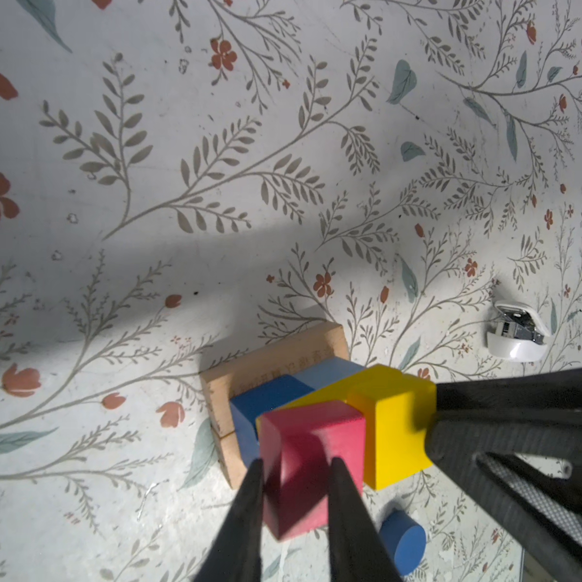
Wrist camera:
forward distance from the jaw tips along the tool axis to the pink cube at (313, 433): 0.005 m.
